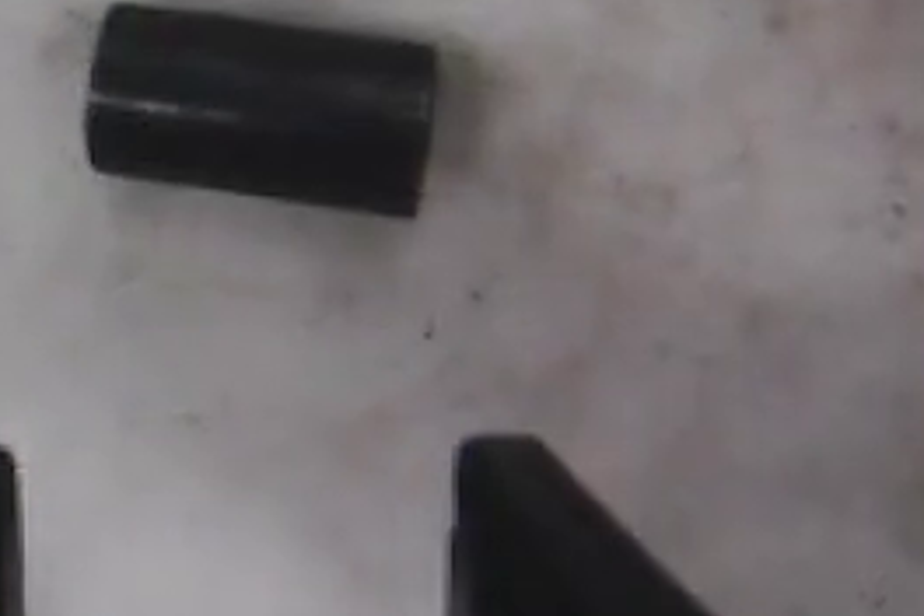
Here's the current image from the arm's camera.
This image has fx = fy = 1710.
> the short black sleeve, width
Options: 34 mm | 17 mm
17 mm
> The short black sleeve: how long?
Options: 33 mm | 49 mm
33 mm
